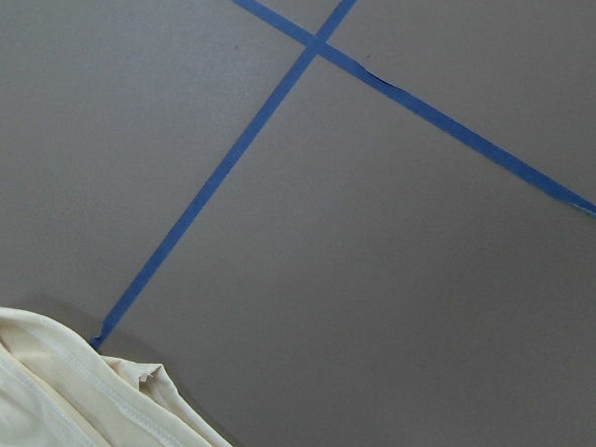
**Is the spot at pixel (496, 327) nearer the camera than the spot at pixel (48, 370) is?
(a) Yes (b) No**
a

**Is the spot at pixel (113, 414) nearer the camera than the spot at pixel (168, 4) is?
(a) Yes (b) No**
a

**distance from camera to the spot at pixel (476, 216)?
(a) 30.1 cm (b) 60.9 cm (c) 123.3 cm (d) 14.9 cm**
a

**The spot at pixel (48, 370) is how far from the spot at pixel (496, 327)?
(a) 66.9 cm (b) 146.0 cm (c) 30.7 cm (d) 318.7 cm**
c

